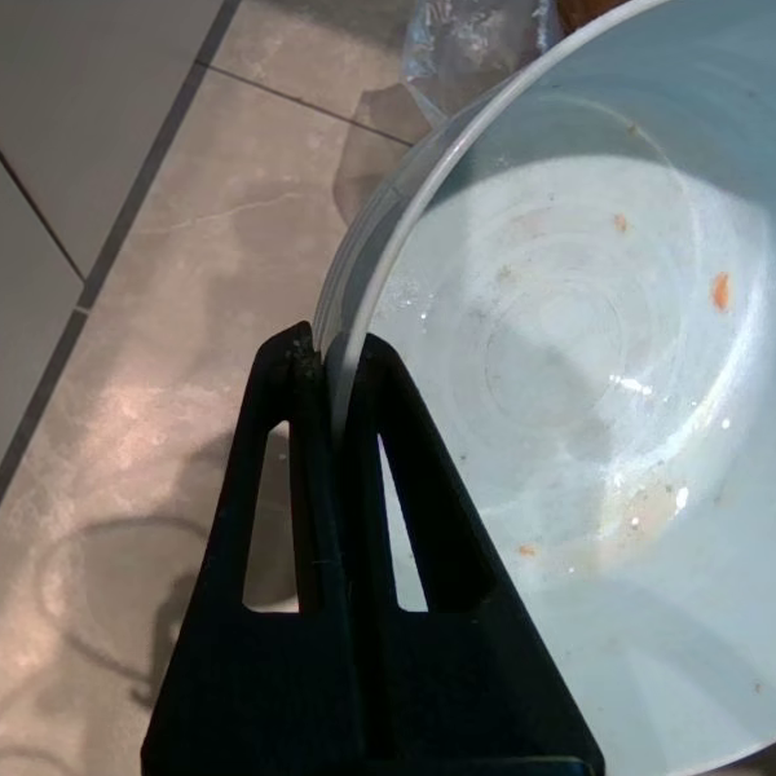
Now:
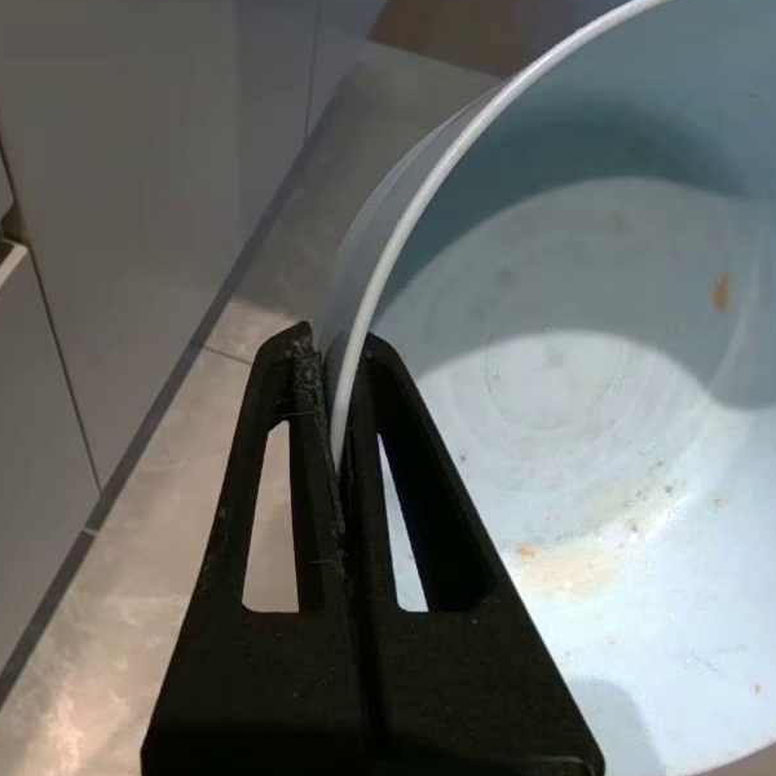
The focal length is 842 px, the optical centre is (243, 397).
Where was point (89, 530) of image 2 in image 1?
[81, 309]
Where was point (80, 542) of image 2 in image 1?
[72, 324]
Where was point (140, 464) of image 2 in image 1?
[136, 226]
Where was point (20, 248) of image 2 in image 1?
out of view
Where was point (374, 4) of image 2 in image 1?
out of view
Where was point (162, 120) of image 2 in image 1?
out of view
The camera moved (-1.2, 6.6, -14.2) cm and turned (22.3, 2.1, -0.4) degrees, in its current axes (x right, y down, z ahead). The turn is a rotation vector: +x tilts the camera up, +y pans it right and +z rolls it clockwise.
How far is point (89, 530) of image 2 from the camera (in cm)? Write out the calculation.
Same point in image 1: (81, 309)
Lens distortion: small
Without the rotation = (81, 309) rotated by (-22.3, -2.1, 0.4) degrees = (41, 643)
Disparity in y = 643 - 530 = 113 px
Pixels from centre = 643 - 397 = 246 px
Depth = (focal length * move down - pixels from centre * move ahead) / disparity = (842 * 6.6 - 246 * (-14.2)) / 113 = (5557.2 - (-3493.2)) / 113 = 9050.4 / 113 = 80.1 cm
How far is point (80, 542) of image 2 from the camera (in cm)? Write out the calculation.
Same point in image 1: (72, 324)
Lens distortion: small
Without the rotation = (72, 324) rotated by (-22.3, -2.1, 0.4) degrees = (30, 659)
Disparity in y = 659 - 542 = 117 px
Pixels from centre = 659 - 397 = 262 px
Depth = (focal length * move down - pixels from centre * move ahead) / disparity = (842 * 6.6 - 262 * (-14.2)) / 117 = (5557.2 - (-3720.4)) / 117 = 9277.6 / 117 = 79.3 cm
